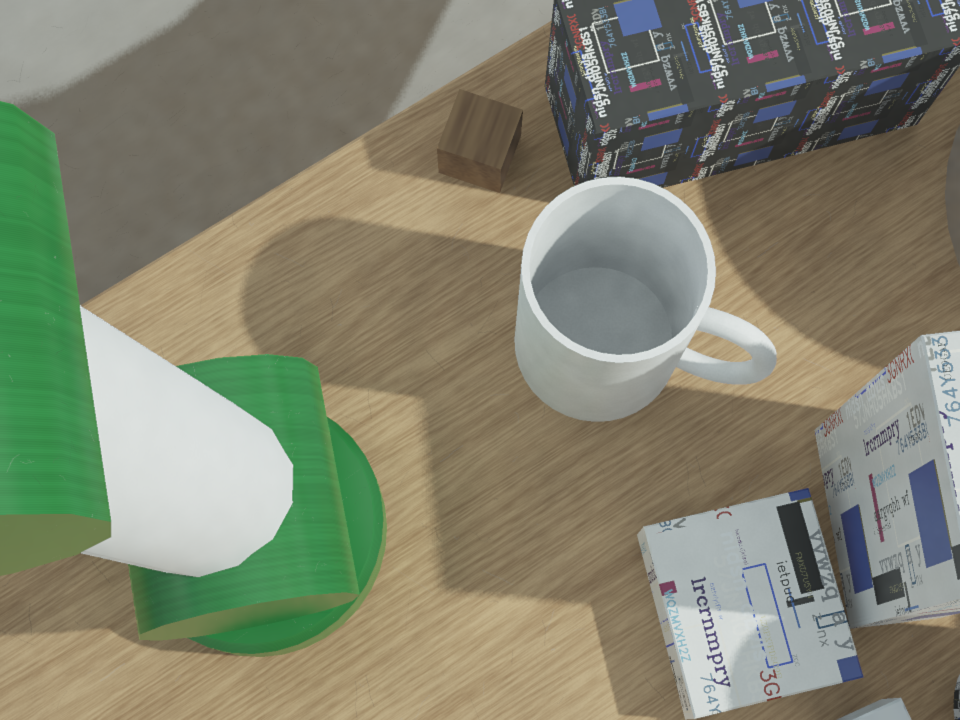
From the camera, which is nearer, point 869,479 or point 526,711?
point 869,479

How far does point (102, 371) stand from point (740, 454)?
0.38 metres

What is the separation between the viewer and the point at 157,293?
2.285 ft

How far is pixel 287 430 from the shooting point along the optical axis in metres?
0.56

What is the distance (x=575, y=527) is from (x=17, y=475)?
1.317 ft

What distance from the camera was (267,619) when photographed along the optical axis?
0.59 meters

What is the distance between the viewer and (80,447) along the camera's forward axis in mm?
315

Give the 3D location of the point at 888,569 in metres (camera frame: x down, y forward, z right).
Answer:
(0.083, 0.589, 0.161)

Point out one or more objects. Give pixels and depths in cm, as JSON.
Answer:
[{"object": "mug", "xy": [622, 301], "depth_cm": 69.2}]

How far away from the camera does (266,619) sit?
58.9 cm

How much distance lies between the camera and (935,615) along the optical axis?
24.69 inches

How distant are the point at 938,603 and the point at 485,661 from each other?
20.8 cm

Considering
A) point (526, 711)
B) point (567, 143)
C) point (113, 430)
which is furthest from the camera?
point (567, 143)

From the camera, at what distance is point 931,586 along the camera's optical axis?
0.54m

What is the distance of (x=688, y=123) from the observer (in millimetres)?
635

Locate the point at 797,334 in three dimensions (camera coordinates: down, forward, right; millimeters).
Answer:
(-12, 692, 147)

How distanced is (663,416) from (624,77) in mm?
157

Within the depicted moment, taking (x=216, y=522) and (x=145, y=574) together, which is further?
(x=145, y=574)
